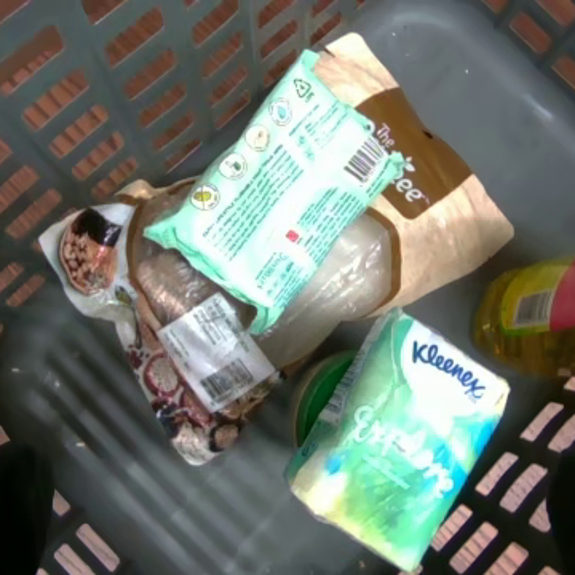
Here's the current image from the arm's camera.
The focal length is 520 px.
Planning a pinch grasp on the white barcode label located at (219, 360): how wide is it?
Just about 3.7 cm.
